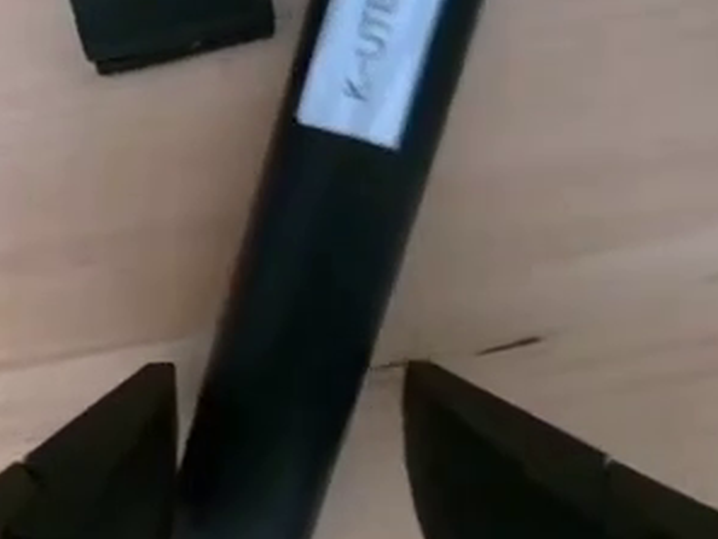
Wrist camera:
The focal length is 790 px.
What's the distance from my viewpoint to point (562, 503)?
approx. 6.9 cm
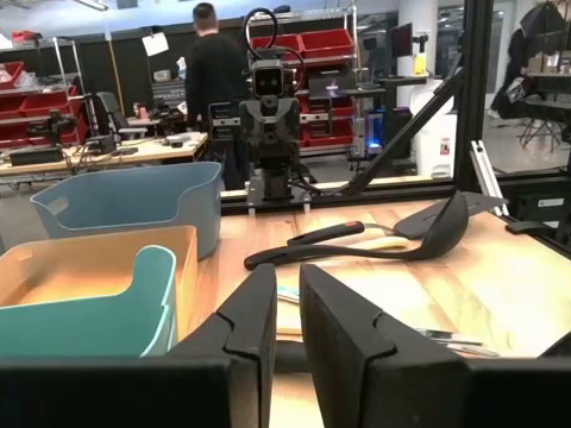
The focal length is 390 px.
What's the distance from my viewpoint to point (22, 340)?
approx. 33.2 cm
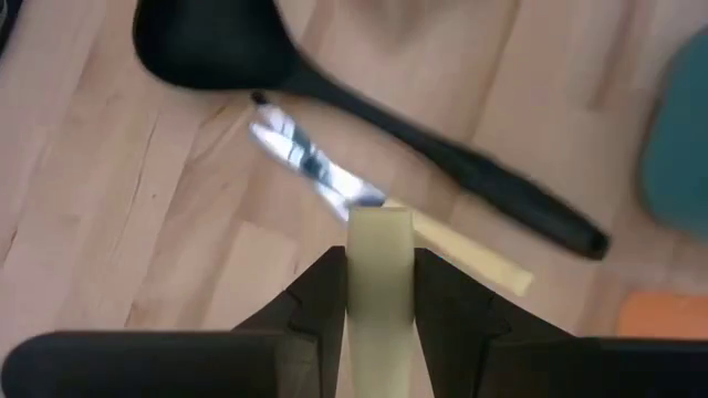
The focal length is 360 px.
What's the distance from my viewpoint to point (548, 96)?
approx. 25.4 cm
